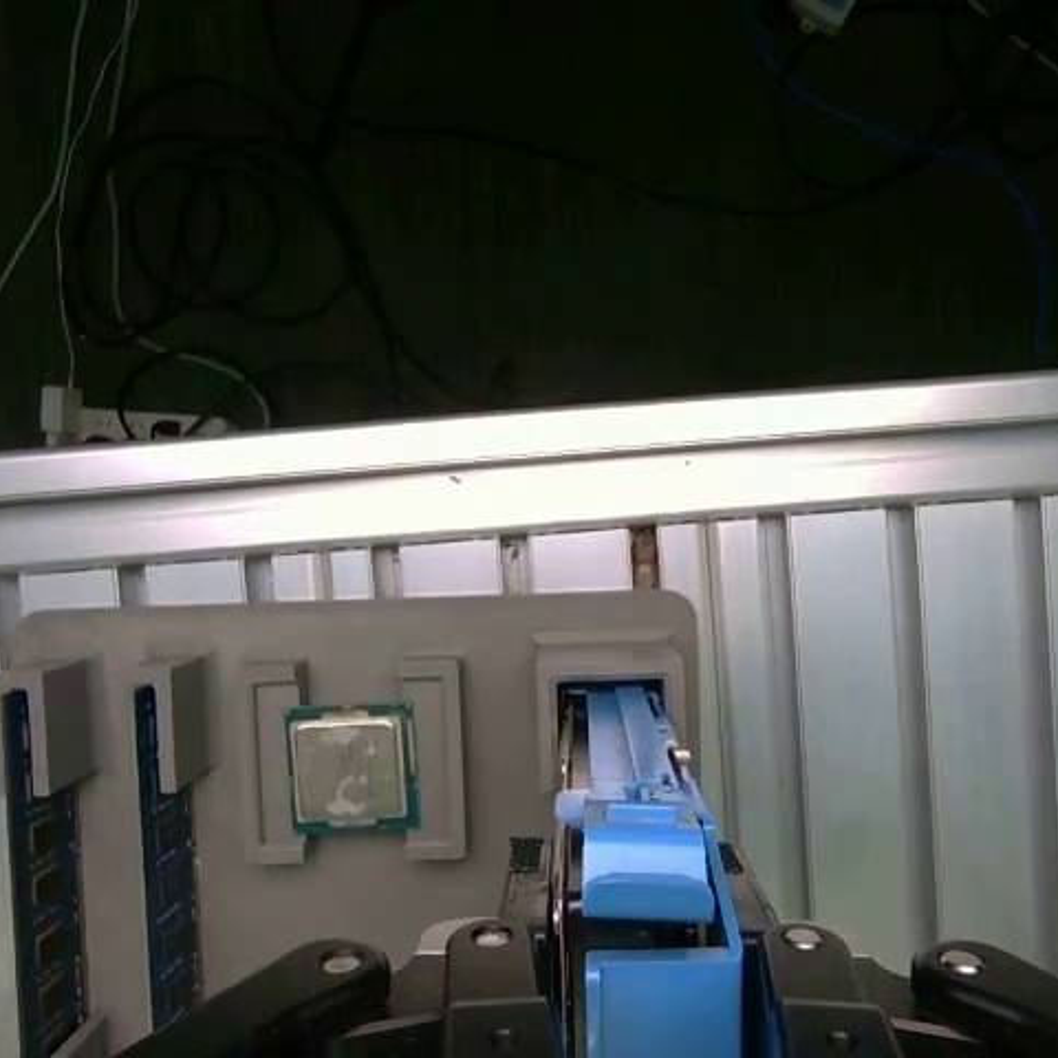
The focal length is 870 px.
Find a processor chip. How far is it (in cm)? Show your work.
Pixel: (351, 754)
Opposite edges: (348, 707), (355, 826)
Size in the image = √((355 − 348)² + (826 − 707)²) = 119 px
Actual size ≈ 3.5 cm
Depth = focal length × actual size ÷ size in the image = 870 × 3.5 ÷ 119 = 25.6 cm
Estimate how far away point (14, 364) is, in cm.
111.1
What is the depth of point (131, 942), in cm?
26.4
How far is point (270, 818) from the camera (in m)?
0.26
